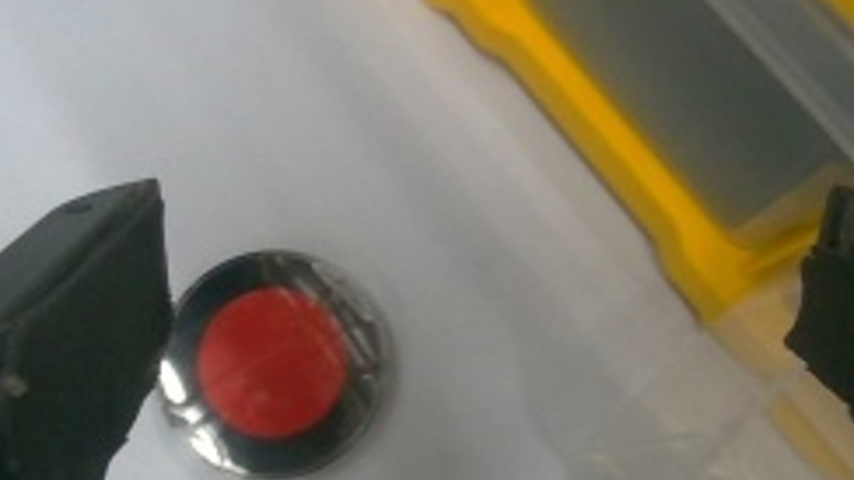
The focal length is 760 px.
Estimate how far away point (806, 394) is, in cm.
21.4
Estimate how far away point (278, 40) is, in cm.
25.4
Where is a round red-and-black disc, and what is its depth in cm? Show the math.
Pixel: (278, 348)
Edge pixels: (274, 254), (274, 474)
Size in the image = 474 - 254 = 220 px
Real size ≈ 5.9 cm
Distance = focal length × real size / size in the image = 760 × 5.9 / 220 = 20.4 cm
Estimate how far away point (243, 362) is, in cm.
20.4
